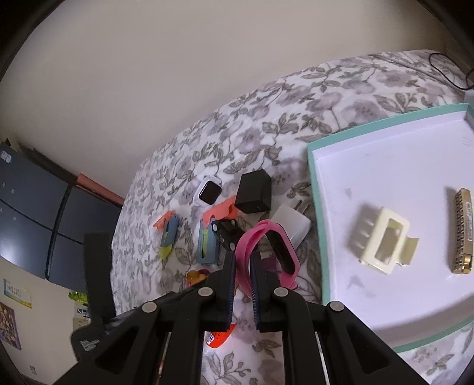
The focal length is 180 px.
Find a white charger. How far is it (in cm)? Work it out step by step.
Location: (292, 219)
Endpoints: (283, 204), (307, 233)
Span in pixels = √((307 − 283)² + (233 − 204)²) = 38 px
Physical span ≈ 4.1 cm
Depth = focal length × physical span / span in pixels = 180 × 4.1 / 38 = 19.4 cm
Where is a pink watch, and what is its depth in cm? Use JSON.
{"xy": [280, 243], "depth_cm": 14.5}
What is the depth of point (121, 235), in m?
0.61
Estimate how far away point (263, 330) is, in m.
0.07
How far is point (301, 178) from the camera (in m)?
0.23
